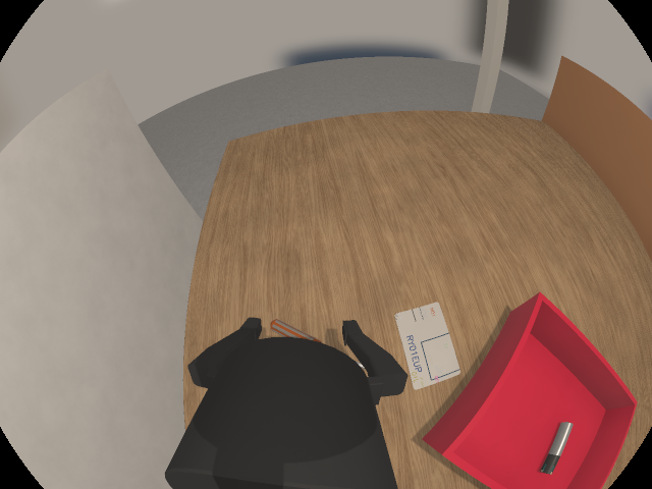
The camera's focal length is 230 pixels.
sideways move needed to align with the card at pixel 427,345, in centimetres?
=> right 12.5 centimetres
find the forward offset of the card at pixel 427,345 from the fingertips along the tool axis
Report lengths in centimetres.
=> 3.5 centimetres
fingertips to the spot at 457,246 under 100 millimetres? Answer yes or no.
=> no
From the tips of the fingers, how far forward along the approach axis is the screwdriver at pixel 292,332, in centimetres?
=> 5.7 centimetres
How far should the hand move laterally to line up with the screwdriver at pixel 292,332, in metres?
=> left 0.014 metres
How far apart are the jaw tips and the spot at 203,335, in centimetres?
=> 16.4 centimetres
